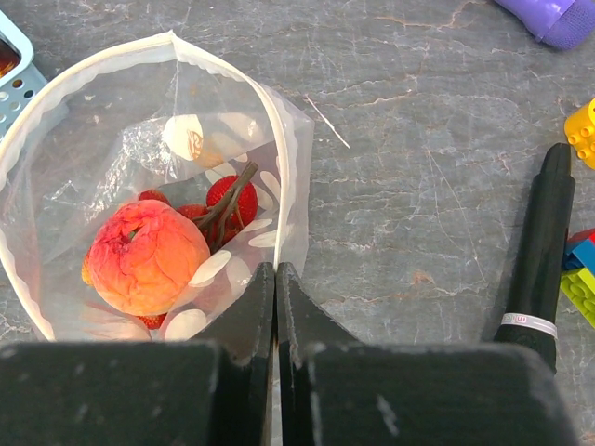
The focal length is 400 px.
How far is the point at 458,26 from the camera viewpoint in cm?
41.8

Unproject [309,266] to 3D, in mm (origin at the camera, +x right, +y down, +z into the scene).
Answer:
(10, 37, 348)

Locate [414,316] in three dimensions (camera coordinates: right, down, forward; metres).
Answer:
(0.098, 0.079, 0.344)

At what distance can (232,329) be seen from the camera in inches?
3.34

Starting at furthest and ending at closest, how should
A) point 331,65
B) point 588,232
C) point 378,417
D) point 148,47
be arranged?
point 331,65
point 588,232
point 148,47
point 378,417

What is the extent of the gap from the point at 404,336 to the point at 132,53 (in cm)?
28.7

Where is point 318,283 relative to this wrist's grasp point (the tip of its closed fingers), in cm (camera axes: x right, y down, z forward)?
(2.6, 3.5, 19.6)

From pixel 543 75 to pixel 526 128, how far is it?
6.4 centimetres

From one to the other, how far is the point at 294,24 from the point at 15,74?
0.841 ft

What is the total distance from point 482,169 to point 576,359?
0.179 m

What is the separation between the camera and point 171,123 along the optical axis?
0.703 feet

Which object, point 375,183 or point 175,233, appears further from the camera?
point 375,183

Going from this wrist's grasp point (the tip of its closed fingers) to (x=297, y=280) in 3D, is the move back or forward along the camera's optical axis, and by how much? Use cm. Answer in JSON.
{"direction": "back", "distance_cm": 2.5}

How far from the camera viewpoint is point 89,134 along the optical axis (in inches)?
7.90

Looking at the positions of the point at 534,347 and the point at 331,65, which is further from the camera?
the point at 331,65

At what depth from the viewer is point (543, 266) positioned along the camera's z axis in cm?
32.9

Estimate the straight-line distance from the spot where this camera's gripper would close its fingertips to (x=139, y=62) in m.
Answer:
0.125

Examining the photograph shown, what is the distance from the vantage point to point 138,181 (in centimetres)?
22.2

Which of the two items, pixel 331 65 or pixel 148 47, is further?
pixel 331 65

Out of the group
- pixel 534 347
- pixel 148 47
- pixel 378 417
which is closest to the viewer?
pixel 378 417

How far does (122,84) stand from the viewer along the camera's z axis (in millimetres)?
196

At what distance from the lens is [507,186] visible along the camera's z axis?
377 millimetres

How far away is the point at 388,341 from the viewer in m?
0.337

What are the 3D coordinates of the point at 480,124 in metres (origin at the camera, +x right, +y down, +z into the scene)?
(0.175, -0.095, 0.392)

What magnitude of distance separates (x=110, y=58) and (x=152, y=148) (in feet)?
0.166

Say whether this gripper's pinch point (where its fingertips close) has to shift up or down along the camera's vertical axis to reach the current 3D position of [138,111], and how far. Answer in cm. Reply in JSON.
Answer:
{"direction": "up", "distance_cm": 7.6}

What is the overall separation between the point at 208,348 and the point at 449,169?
0.379 metres
